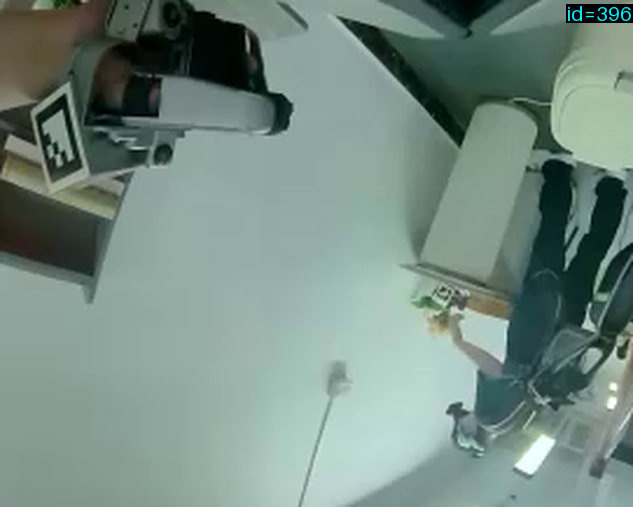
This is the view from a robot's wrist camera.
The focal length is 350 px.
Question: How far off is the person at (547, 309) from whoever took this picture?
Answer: 126 cm.

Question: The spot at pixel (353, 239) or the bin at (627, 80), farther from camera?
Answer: The spot at pixel (353, 239).

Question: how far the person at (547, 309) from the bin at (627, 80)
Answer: 124 cm.

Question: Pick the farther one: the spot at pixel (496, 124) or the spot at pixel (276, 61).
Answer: The spot at pixel (496, 124).

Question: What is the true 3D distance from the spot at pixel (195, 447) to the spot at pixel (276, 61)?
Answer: 127 cm.

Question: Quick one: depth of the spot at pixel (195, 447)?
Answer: 124 cm.

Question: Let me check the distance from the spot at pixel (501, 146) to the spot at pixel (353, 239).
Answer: 71 cm.

